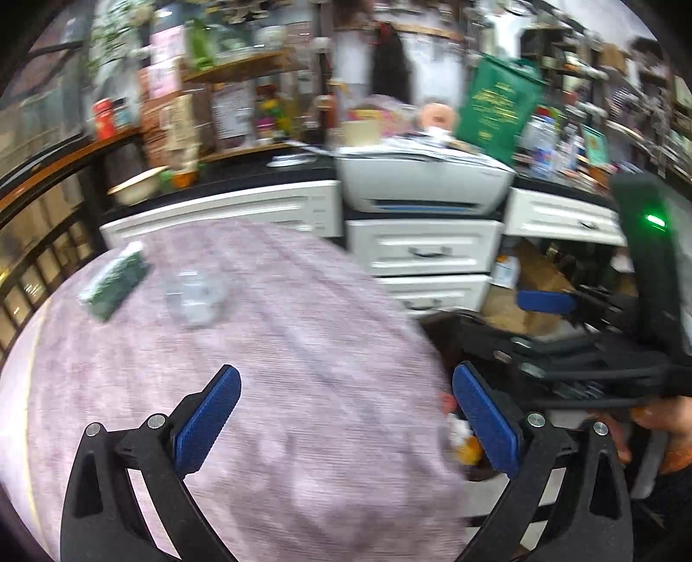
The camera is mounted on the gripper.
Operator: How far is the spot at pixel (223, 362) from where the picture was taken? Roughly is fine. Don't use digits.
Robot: twenty-one centimetres
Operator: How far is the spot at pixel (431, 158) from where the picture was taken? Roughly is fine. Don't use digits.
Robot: fifty centimetres
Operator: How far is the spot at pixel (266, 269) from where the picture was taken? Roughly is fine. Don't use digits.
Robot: thirty-two centimetres
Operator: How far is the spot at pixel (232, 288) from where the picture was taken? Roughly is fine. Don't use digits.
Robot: twenty-nine centimetres
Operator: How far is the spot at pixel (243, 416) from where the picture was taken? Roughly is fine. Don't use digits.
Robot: seventeen centimetres
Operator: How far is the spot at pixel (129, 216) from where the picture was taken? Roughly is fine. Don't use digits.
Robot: fifty-eight centimetres
